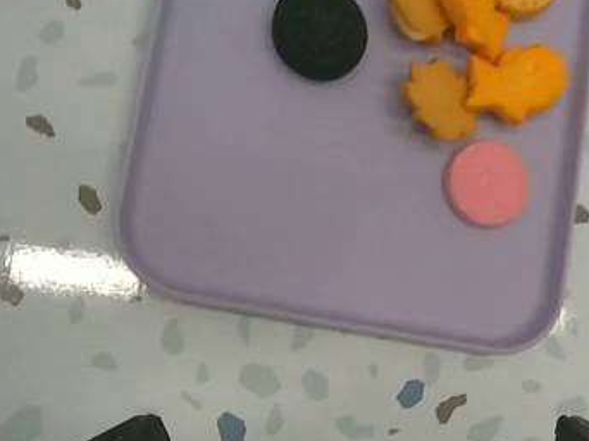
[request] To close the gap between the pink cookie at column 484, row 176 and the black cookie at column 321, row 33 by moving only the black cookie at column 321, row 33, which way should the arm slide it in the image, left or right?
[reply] Right
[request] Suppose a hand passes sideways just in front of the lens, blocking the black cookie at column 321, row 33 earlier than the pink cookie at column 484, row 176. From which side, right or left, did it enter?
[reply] Left
